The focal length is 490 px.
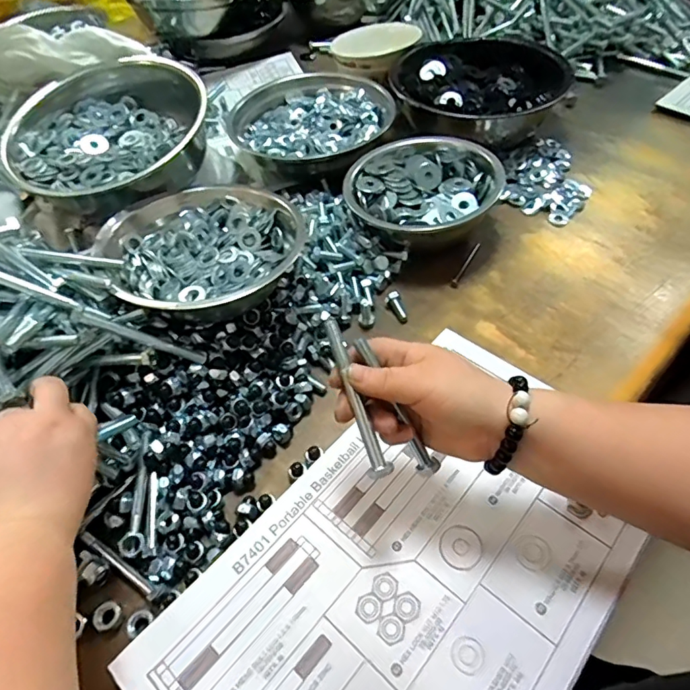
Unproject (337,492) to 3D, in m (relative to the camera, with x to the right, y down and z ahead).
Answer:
(-0.006, 0.118, 0.394)

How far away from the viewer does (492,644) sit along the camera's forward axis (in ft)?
1.06

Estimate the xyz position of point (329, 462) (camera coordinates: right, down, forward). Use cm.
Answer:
(-1.3, 9.8, 41.1)

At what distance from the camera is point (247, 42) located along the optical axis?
0.89 m

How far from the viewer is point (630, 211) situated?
1.981 feet

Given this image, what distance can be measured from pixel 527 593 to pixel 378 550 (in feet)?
0.35

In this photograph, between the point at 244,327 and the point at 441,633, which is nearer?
the point at 441,633

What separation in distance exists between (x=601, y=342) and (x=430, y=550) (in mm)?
271

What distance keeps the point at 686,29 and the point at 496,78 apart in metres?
0.41

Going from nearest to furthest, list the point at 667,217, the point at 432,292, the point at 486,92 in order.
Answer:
the point at 432,292 → the point at 667,217 → the point at 486,92

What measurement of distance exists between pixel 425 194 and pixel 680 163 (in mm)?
372

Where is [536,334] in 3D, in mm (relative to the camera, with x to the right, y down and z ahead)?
(193, -11, 496)

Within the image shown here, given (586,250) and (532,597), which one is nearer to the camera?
(532,597)

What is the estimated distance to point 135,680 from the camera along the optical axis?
317 millimetres

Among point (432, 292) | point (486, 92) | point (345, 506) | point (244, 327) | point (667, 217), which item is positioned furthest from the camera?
point (486, 92)

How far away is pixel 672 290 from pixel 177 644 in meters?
0.56

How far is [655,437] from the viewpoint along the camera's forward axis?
10.99 inches

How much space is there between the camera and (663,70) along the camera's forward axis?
820 mm

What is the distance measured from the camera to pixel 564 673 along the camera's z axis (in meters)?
0.31

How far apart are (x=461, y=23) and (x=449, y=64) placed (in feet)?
0.72

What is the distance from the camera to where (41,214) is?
55.1 centimetres

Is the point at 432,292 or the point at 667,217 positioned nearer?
the point at 432,292

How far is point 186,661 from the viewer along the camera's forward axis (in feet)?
1.07
